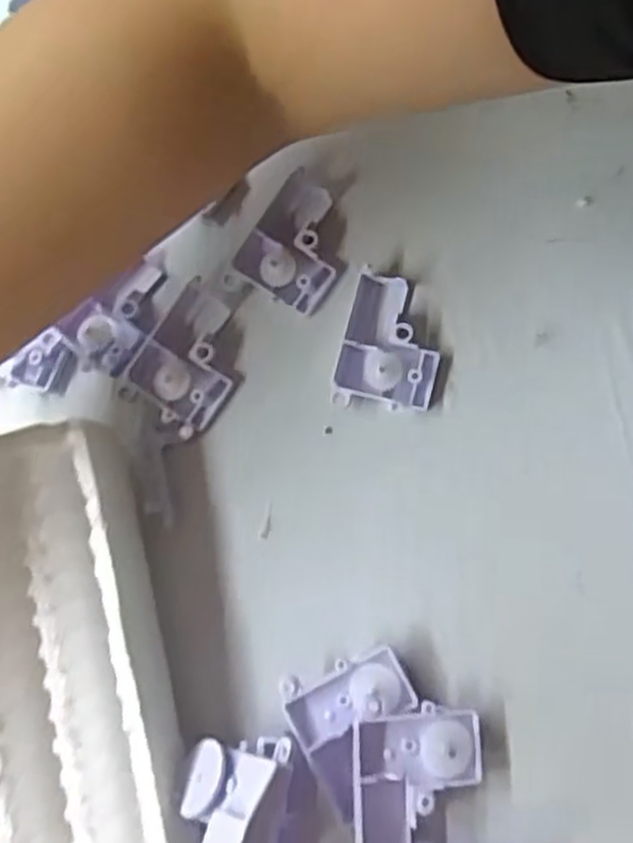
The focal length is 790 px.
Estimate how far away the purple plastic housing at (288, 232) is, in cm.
30.0
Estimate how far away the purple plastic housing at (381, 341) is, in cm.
28.8
